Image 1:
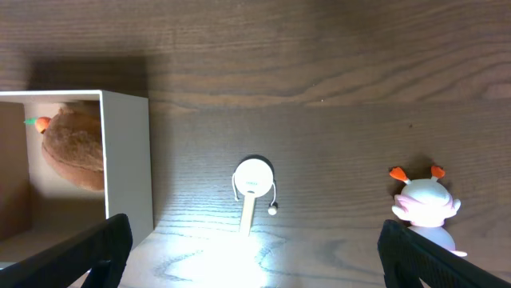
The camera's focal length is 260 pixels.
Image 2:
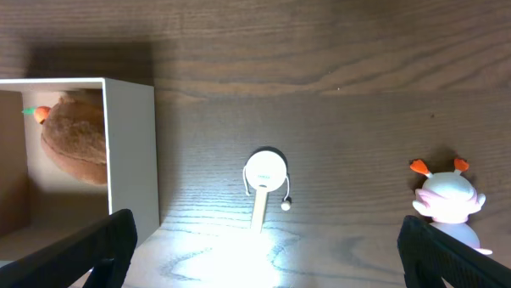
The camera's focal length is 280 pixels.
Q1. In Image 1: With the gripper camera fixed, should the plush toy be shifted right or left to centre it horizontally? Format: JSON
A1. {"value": "left"}

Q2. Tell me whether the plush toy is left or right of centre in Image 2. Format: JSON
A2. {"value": "right"}

